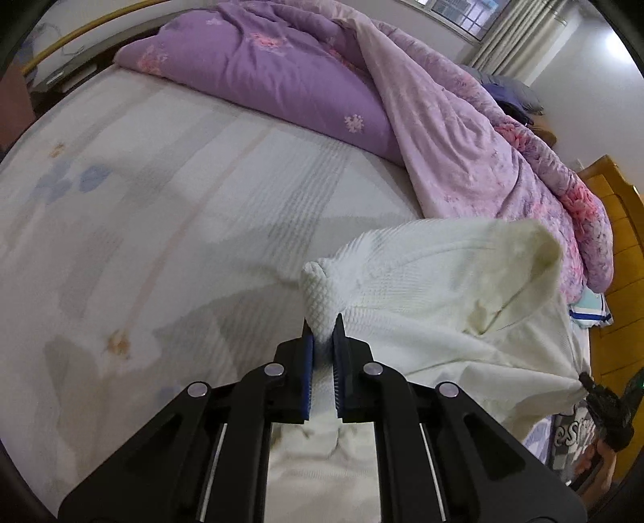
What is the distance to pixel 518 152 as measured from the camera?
41.0 centimetres

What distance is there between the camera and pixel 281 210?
30.1 centimetres

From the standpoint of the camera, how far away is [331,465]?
18.3 cm

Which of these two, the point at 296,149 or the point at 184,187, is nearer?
the point at 184,187

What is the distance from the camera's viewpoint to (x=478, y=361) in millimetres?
208

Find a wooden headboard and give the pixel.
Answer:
[620,250]

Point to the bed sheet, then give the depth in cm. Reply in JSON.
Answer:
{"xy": [141, 209], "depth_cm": 23.3}

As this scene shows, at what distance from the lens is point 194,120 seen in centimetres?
31.3

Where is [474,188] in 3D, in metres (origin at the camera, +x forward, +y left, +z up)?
(0.369, -0.275, 0.126)

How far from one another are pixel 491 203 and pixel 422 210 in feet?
0.493

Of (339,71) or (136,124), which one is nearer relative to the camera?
(136,124)

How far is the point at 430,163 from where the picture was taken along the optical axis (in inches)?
14.47

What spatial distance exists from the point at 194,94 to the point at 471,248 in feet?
1.624

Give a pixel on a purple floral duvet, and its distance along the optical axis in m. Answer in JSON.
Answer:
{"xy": [462, 120], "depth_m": 0.361}

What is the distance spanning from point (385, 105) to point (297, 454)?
1.699 feet

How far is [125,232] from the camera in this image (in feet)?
0.708

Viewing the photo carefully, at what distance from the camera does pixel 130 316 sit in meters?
0.188

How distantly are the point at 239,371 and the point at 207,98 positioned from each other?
43.9cm

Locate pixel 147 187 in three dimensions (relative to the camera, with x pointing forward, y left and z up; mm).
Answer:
(246, 223, 91)

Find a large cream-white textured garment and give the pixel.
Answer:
(435, 290)

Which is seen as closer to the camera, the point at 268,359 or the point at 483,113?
the point at 268,359
